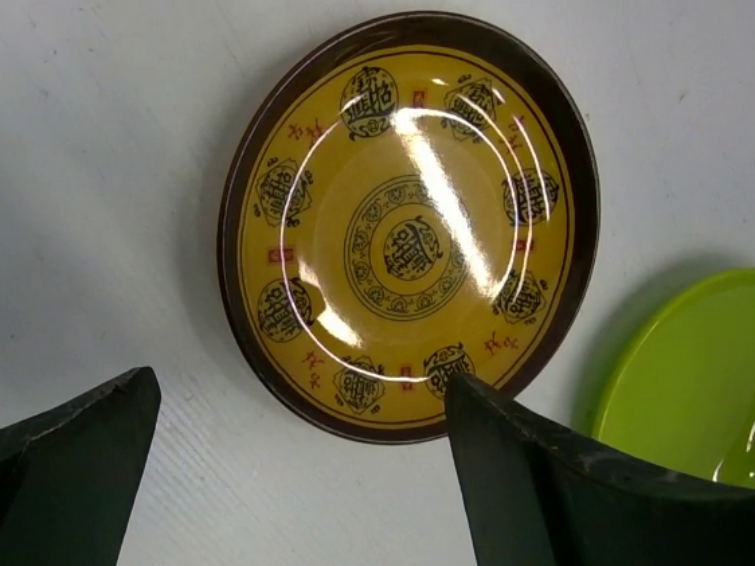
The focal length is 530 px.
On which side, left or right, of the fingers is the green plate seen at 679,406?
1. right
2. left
1
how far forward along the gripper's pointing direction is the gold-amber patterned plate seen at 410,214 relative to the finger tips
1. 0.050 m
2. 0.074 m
2
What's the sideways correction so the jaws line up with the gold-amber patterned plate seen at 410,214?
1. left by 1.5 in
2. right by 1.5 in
2
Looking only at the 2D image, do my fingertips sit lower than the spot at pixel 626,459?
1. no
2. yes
1
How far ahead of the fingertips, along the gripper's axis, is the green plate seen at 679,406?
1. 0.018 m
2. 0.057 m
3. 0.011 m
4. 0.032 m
2
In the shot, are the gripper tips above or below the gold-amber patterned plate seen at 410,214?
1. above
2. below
2
